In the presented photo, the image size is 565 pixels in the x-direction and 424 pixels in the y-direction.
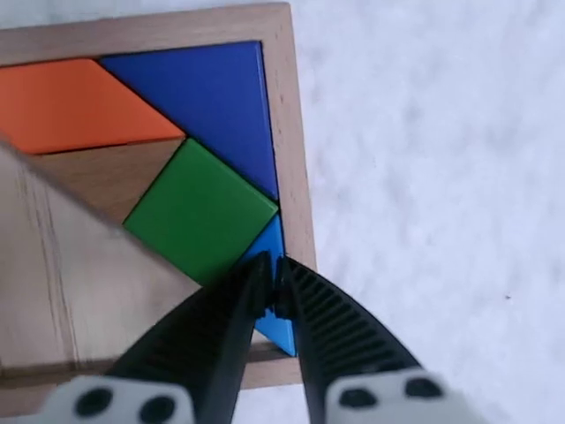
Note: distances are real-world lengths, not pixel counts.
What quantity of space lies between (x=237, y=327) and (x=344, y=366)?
0.098 feet

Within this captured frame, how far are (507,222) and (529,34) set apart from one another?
6.6cm

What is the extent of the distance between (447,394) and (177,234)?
0.091 m

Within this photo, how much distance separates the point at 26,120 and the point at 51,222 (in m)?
0.034

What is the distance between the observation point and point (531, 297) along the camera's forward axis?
0.487 feet

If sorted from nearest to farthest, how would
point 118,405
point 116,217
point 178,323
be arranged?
point 118,405, point 178,323, point 116,217

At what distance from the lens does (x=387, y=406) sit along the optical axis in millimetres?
73

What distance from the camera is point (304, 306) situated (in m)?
0.107

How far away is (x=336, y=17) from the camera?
133 millimetres

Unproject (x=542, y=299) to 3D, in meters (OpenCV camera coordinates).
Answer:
(0.094, 0.033, 0.149)

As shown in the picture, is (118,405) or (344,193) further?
(344,193)

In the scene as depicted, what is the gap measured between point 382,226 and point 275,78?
2.47 inches

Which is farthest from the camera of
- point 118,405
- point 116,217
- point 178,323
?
point 116,217

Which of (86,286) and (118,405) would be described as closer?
(118,405)

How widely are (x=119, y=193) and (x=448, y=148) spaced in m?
0.113

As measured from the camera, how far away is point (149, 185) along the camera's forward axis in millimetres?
128

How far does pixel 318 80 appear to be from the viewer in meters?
0.135

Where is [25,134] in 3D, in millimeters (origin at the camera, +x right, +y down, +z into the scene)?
(-82, -24, 123)

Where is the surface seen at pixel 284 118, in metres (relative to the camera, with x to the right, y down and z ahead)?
(-0.002, -0.030, 0.128)

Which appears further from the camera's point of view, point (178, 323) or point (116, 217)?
point (116, 217)

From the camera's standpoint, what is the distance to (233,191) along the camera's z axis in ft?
0.426

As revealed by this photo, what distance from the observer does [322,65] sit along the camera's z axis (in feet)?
0.442

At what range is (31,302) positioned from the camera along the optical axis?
138mm
